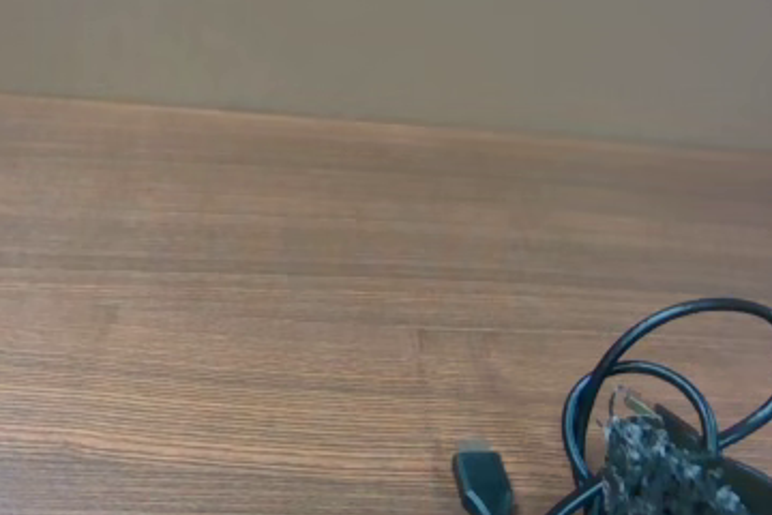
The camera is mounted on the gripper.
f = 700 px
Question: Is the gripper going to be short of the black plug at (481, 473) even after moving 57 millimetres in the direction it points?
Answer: yes

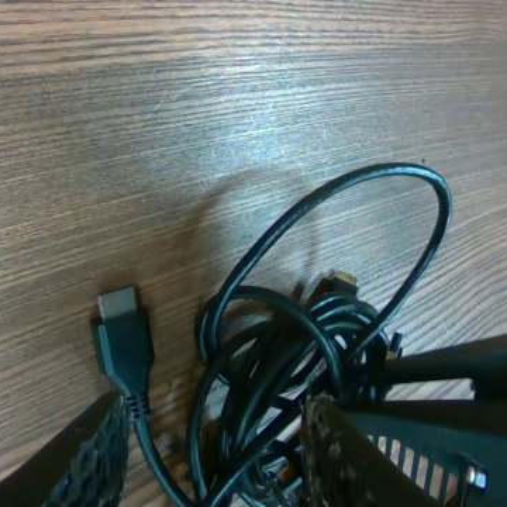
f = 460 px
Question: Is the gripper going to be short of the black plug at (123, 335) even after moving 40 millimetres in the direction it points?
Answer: yes

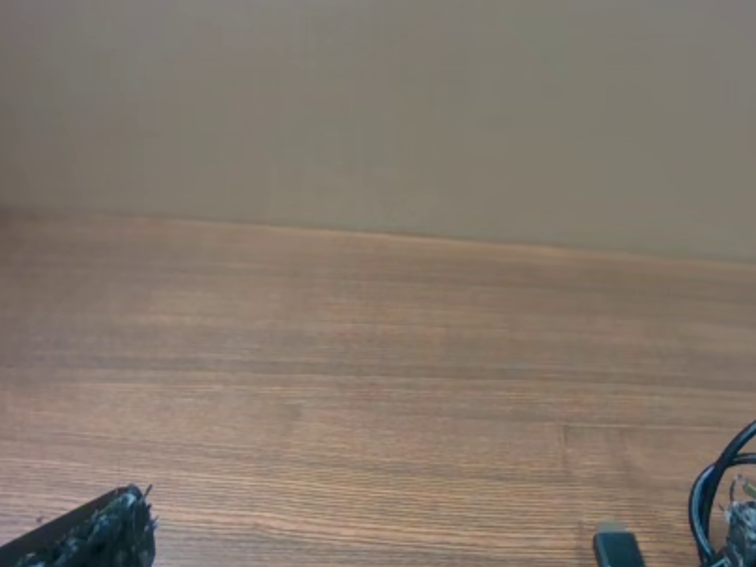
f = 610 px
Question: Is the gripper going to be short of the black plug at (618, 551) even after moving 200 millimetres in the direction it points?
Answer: no

